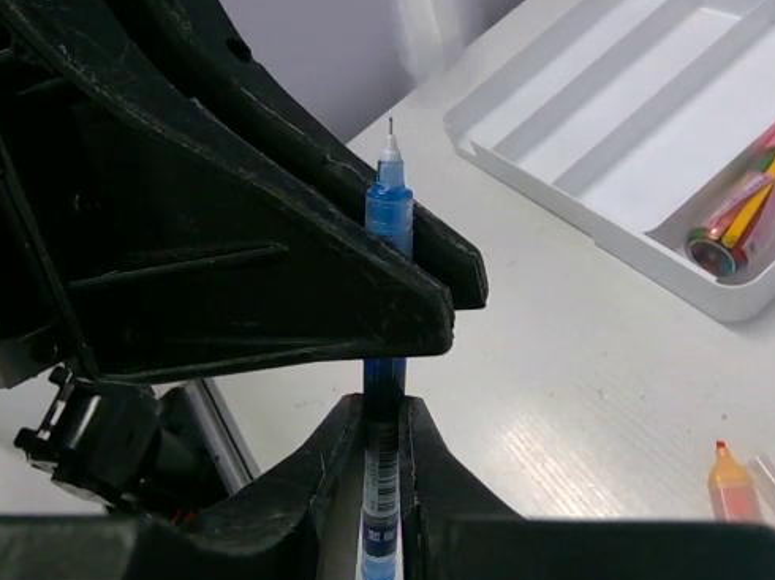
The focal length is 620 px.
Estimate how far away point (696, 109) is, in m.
0.520
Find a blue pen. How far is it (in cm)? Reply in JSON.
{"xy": [389, 201], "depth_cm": 12.0}
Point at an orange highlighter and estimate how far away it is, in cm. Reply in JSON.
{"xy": [731, 485], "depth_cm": 35.4}
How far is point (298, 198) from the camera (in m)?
0.118
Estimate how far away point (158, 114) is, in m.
0.116
